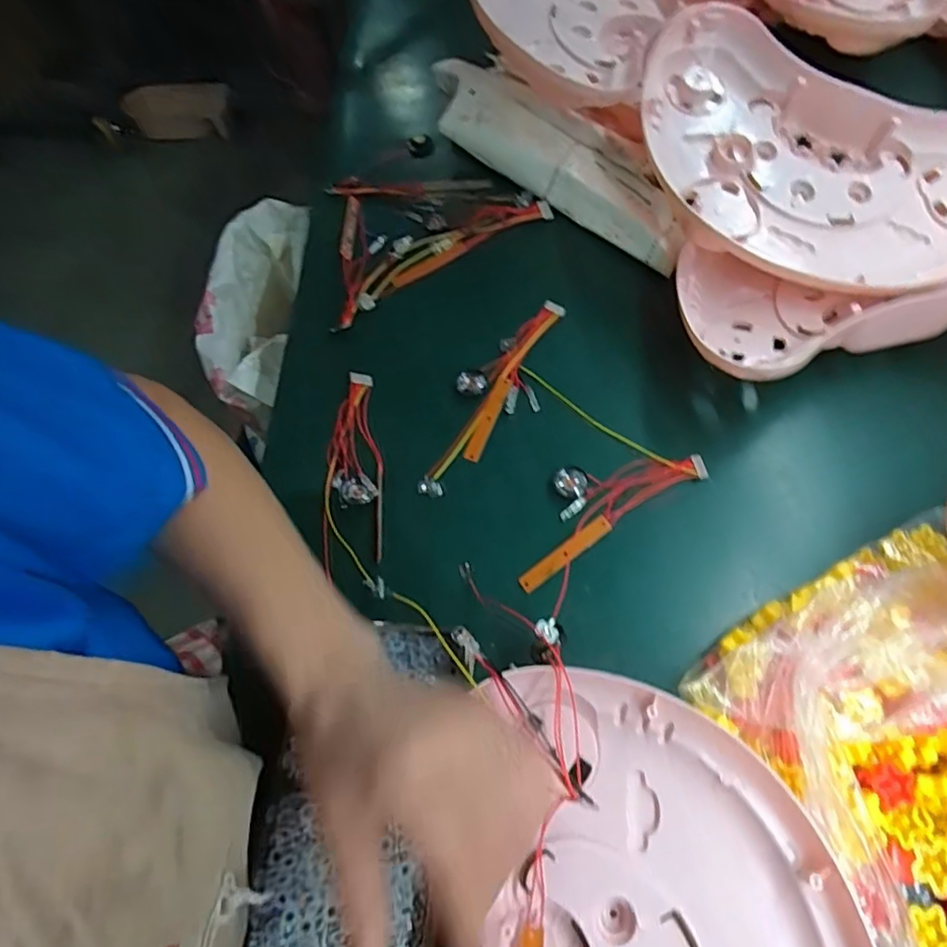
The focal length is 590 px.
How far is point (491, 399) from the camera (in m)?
0.498
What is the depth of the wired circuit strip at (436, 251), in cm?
59.6
